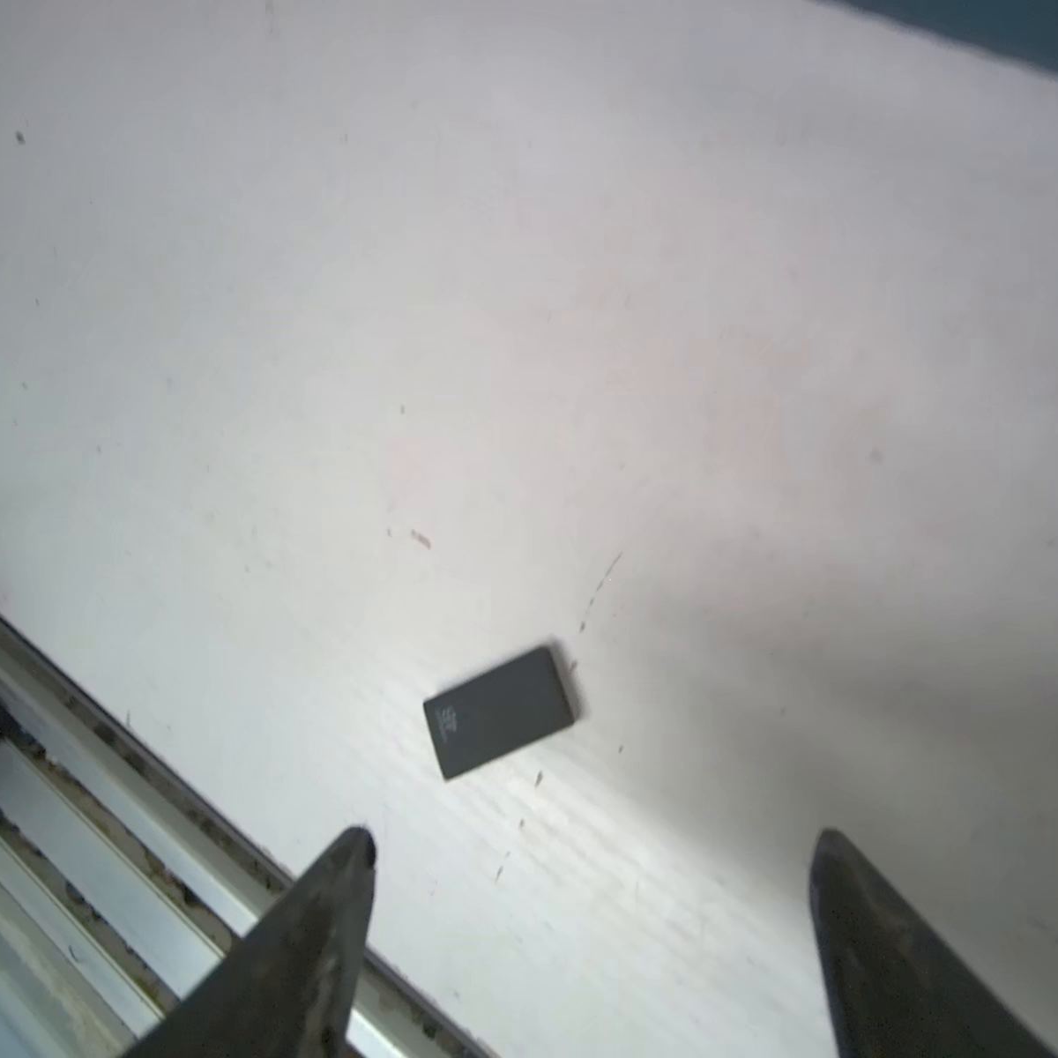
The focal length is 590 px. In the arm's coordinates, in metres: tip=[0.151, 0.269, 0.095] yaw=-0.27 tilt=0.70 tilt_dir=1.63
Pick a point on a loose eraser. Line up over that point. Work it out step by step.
Loose eraser: pixel (502, 711)
Where the gripper would land: (664, 764)
Error right in the picture ~ -0.049 m
Error up in the picture ~ 0.013 m
Picture right, in the arm's axes = (cos(yaw), sin(yaw)) = (cos(-0.27), sin(-0.27)) = (0.964, -0.267)
Picture up, in the arm's axes = (-sin(yaw), cos(yaw)) = (0.267, 0.964)
Move = error right * picture right + error up * picture up = -0.049 * (0.964, -0.267) + 0.013 * (0.267, 0.964) = (-0.044, 0.026) m
Goal = tip + move = (0.151, 0.269) + (-0.044, 0.026) = (0.107, 0.295) m
Distance to move = sqrt((-0.044)**2 + 0.026**2) = 0.051 m
Lined up to begin with (within 0.02 m)? 0.051 >= 0.02, so no
